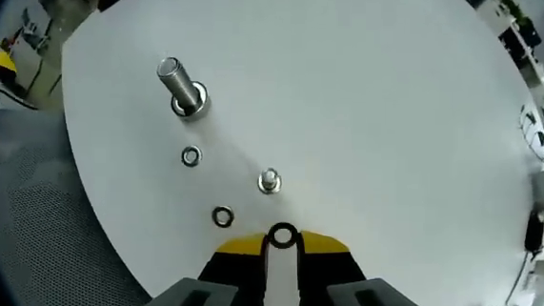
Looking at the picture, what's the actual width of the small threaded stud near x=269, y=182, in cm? About 2.0 cm across.
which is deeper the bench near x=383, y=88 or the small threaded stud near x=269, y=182 Farther: the bench
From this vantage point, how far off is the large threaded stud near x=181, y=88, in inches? The depth is 5.4 in.
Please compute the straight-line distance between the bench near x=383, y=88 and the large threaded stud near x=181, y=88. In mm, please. Around 205 mm.
